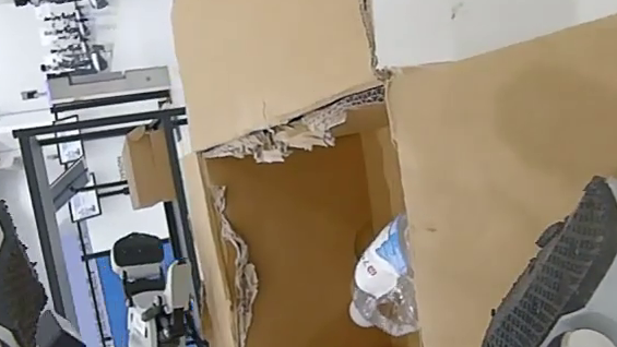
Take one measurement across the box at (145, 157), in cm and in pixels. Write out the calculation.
Physical size ~ 21.4 cm
Opposite edges: (142, 129), (151, 204)
Size in the image = sqrt((151 - 142)**2 + (204 - 129)**2) = 76 px
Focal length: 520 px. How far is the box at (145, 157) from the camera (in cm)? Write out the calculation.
Depth = focal length * physical size / size in the image = 520 * 21.4 / 76 = 146.4 cm
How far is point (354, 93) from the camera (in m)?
0.176
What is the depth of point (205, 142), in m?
0.382
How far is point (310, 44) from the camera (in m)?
0.192
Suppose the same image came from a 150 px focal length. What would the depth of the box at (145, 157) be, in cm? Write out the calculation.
Depth = focal length * physical size / size in the image = 150 * 21.4 / 76 = 42.2 cm
